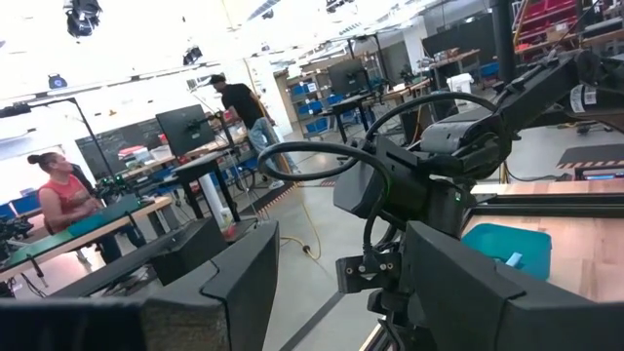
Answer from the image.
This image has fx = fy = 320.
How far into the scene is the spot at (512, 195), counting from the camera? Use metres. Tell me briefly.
It's roughly 0.76 metres from the lens.

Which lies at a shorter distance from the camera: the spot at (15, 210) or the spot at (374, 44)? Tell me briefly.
The spot at (15, 210) is nearer the lens.

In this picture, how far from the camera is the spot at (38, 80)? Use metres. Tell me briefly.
About 4.06 metres from the camera.

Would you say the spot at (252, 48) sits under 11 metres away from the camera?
Yes.

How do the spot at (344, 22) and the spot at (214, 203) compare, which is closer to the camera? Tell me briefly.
That would be the spot at (214, 203).

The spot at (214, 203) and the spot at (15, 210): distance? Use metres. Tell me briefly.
Close to 2.26 metres.

